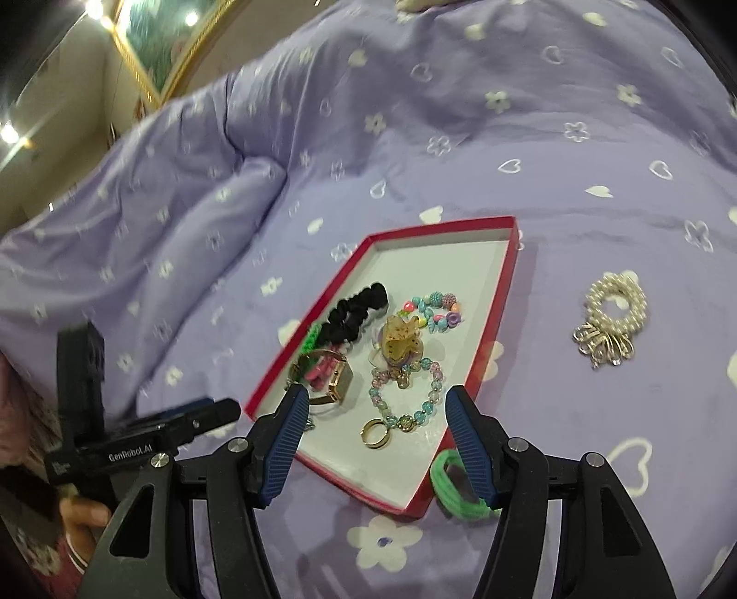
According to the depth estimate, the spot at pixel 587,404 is 0.142 m from the camera.
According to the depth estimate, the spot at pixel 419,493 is 0.134 m from the camera.
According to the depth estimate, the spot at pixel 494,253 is 0.280 m from the camera.
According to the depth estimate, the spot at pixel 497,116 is 0.354 m from the camera.
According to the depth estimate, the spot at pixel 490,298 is 0.244 m from the camera.
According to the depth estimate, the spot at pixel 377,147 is 0.485 m from the camera.
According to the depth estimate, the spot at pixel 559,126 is 0.301 m from the camera.
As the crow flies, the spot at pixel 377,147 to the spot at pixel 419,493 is 0.553 m.
